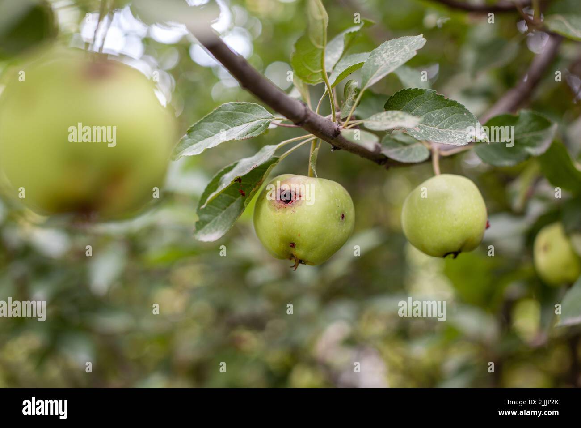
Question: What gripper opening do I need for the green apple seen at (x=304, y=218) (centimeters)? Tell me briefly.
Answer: The green apple seen at (x=304, y=218): about 5.8 centimetres.

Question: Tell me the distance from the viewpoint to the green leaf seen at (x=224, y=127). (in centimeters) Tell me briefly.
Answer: 34.6 centimetres from the camera.

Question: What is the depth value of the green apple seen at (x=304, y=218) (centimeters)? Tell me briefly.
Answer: Close to 35.2 centimetres.

